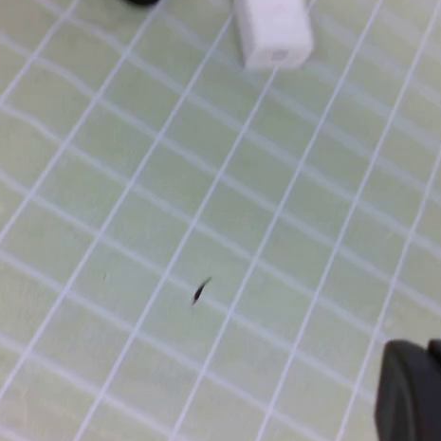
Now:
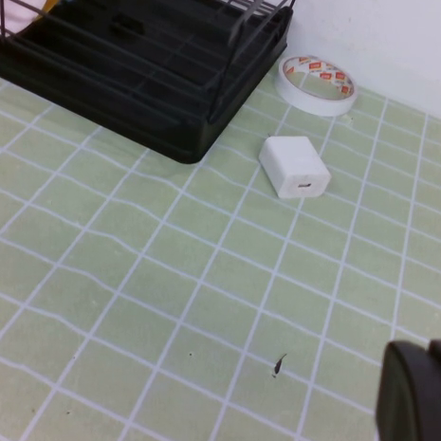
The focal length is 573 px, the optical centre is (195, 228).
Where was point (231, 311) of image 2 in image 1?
[160, 223]
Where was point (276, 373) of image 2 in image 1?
[195, 299]
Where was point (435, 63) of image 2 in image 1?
out of view
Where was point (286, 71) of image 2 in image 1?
out of view
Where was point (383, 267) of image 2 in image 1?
[347, 171]
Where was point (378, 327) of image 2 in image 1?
[321, 247]
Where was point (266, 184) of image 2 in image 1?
[236, 46]
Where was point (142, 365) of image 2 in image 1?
[49, 287]
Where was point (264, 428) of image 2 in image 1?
[170, 359]
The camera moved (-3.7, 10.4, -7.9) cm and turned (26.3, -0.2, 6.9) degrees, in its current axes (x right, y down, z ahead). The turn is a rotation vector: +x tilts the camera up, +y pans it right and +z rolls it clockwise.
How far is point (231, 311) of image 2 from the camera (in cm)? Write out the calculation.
Same point in image 1: (160, 223)
Lens distortion: small
Corrected for the turn = (160, 223) rotated by (-26.3, 0.2, -6.9) degrees = (175, 509)
Disparity in y = 509 - 311 = 198 px
Pixels from centre = 509 - 228 = 281 px
Depth = (focal length * move down - pixels from centre * move ahead) / disparity = (573 * 10.4 - 281 * (-7.9)) / 198 = (5959.2 - (-2219.9)) / 198 = 8179.1 / 198 = 41.3 cm
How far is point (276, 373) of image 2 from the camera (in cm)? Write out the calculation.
Same point in image 1: (195, 299)
Lens distortion: small
Corrected for the turn = (195, 299) rotated by (-26.3, 0.2, -6.9) degrees = (225, 604)
Disparity in y = 604 - 373 = 231 px
Pixels from centre = 604 - 228 = 376 px
Depth = (focal length * move down - pixels from centre * move ahead) / disparity = (573 * 10.4 - 376 * (-7.9)) / 231 = (5959.2 - (-2970.4)) / 231 = 8929.6 / 231 = 38.7 cm
